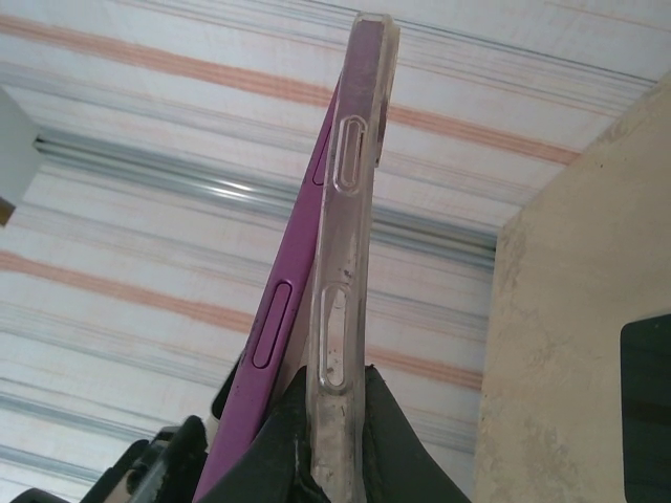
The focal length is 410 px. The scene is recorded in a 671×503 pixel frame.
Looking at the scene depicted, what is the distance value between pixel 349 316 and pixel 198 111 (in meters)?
0.663

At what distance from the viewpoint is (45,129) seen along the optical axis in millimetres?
833

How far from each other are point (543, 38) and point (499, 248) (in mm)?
409

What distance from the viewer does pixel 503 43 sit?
42.2 centimetres

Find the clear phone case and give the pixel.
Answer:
[341,315]

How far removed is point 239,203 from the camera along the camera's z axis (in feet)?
2.753

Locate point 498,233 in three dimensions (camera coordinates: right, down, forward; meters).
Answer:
(0.310, -0.030, 0.772)

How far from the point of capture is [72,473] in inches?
26.10

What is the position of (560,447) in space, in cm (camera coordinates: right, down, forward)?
(23.9, 20.9, 43.0)

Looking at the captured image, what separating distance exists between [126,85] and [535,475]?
774 millimetres

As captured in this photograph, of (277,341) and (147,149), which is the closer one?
(277,341)

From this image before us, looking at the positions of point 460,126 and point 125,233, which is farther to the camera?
point 125,233

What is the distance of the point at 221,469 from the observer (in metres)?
0.081

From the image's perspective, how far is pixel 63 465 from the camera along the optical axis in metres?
0.666

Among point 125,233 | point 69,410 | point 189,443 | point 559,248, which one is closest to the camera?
point 189,443

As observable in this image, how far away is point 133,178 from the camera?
2.773ft

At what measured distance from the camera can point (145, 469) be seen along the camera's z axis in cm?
17.0

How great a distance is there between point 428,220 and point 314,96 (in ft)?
1.159
